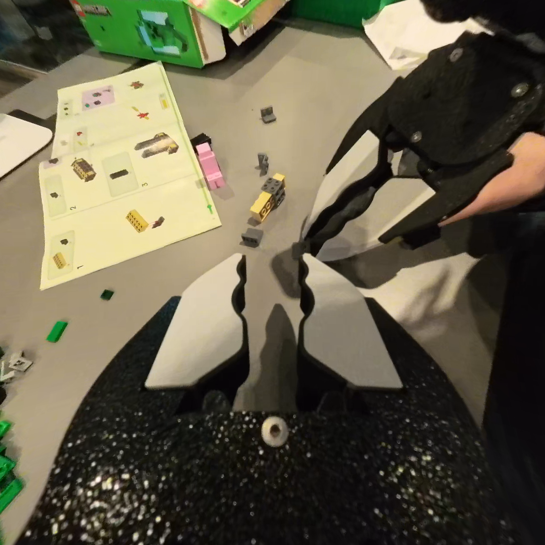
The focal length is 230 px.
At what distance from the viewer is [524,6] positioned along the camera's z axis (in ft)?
0.238

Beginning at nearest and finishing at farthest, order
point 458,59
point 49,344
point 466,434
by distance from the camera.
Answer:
point 466,434 → point 458,59 → point 49,344

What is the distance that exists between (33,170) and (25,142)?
0.066 metres

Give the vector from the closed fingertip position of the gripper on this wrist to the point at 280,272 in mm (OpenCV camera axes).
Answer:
(6, 9, 58)

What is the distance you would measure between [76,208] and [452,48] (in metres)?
0.344

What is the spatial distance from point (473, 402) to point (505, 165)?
5.60 inches

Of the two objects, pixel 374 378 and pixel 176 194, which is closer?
pixel 374 378

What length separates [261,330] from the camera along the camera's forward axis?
0.591ft

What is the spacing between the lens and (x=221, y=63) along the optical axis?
1.280 ft

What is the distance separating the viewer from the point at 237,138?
0.963ft

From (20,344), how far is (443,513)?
282 mm

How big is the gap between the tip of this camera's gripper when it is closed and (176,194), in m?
0.173

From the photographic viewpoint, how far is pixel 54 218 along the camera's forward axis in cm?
24.8

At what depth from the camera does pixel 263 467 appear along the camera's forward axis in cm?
4.5

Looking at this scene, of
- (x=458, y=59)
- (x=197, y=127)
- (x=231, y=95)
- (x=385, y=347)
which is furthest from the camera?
(x=231, y=95)

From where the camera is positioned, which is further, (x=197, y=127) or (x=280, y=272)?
(x=197, y=127)

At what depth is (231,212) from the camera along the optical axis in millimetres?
238

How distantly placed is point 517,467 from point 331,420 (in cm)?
16.9

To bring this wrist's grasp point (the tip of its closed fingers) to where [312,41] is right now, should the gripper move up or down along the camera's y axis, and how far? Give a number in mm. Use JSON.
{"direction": "up", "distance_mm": 396}

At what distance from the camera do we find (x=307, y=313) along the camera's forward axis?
0.104 metres

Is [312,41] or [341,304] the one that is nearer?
[341,304]

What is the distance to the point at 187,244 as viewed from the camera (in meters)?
0.223

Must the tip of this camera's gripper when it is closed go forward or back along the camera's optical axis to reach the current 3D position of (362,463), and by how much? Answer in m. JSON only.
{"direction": "back", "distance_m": 0.099}

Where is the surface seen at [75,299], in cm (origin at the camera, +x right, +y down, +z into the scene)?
(-17.7, 2.4, 20.5)

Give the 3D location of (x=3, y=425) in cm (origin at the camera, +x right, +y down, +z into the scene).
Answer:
(-18.8, 10.7, 16.0)

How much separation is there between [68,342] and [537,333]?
0.338 m

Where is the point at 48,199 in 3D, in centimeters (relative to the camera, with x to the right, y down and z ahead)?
(-25.1, -8.1, 25.5)
